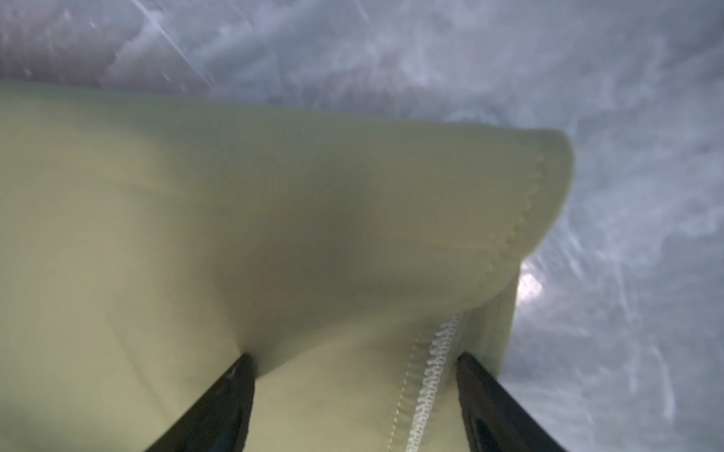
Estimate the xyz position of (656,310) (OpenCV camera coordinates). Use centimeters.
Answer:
(9.3, 2.5, 8.6)

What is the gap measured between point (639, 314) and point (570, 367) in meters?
0.03

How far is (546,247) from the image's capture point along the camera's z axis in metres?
0.09

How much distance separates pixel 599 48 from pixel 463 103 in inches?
1.44

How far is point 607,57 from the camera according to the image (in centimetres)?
7.3

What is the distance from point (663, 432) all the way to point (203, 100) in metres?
0.19

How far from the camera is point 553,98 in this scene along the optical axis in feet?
0.25

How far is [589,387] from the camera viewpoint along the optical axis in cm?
9.5

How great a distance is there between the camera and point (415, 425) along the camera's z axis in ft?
0.35

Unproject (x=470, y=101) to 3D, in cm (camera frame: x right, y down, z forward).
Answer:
(3.3, -3.6, 8.0)

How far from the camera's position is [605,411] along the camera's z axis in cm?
9.6

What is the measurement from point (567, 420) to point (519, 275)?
0.06m

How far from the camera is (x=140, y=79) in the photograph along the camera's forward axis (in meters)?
0.09

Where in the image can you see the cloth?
(272, 216)

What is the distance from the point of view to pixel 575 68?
7.4 cm
